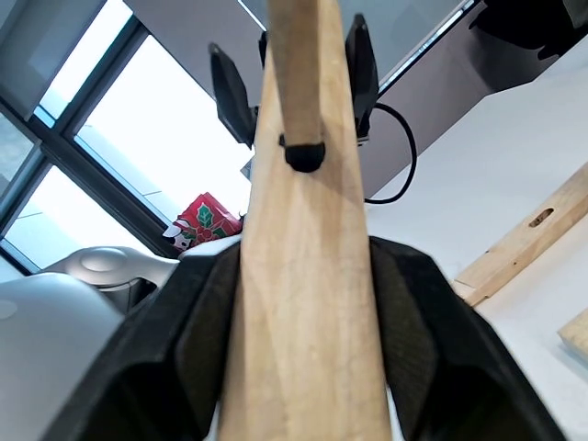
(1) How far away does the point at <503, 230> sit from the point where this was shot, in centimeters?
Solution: 34.9 cm
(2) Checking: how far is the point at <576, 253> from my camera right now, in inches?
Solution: 10.2 in
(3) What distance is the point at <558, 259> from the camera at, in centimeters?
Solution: 26.8 cm
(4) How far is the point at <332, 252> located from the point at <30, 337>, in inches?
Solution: 6.7 in
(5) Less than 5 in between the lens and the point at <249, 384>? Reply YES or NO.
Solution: YES
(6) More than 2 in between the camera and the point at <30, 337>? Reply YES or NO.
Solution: YES
